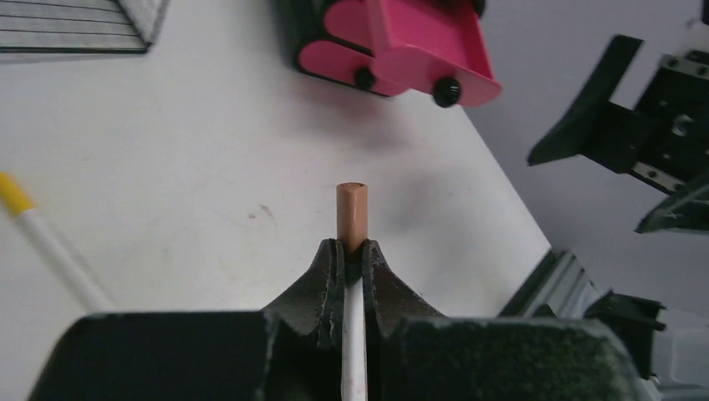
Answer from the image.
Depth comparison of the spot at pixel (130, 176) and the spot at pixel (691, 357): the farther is the spot at pixel (691, 357).
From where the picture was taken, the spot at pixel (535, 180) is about 721 millimeters away.
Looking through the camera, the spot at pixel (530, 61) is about 666 millimeters away.
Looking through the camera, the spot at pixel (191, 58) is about 355 millimeters away.
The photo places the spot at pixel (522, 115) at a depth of 700 millimeters.
